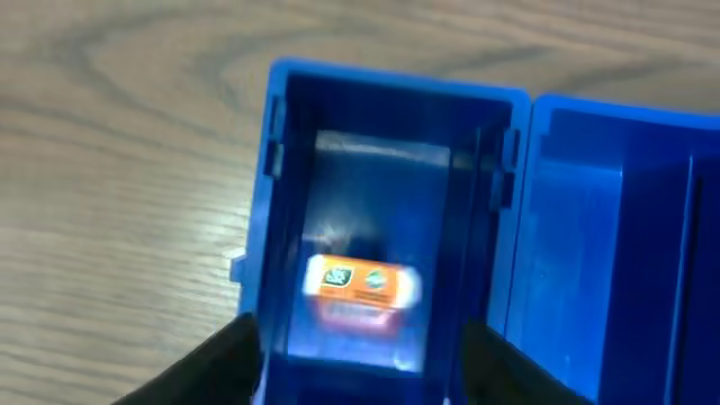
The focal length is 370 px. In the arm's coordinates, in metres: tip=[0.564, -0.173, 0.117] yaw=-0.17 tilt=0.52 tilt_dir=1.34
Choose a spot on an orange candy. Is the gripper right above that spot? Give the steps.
Orange candy: pixel (362, 289)
Going straight down, the gripper lands at: (350, 286)
Offset right in the picture ≈ 0.005 m
Offset up in the picture ≈ -0.002 m
Picture right, in the arm's axes = (cos(yaw), sin(yaw)) = (cos(-0.17), sin(-0.17)) = (0.986, -0.169)
Picture up, in the arm's axes = (-sin(yaw), cos(yaw)) = (0.169, 0.986)
Move = offset right × picture right + offset up × picture up = 0.005 × (0.986, -0.169) + (-0.002) × (0.169, 0.986) = (0.005, -0.003) m
Goal = tip + move = (0.564, -0.173) + (0.005, -0.003) = (0.569, -0.176) m
Length of the move = √(0.005² + (-0.003)²) = 0.006 m
Lined up (within 0.02 m)? 0.006 < 0.02, so yes
